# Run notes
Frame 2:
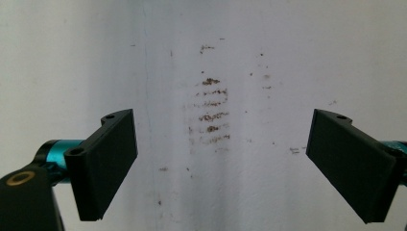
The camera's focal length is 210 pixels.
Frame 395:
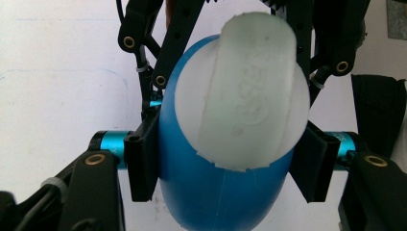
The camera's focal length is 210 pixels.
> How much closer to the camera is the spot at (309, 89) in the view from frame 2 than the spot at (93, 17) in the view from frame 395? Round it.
8 centimeters.
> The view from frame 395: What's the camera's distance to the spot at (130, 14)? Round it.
About 13 centimeters.
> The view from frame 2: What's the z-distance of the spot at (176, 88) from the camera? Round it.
About 20 centimeters.
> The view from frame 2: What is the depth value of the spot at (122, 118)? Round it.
About 9 centimeters.
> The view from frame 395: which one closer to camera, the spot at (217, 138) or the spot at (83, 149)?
The spot at (217, 138).
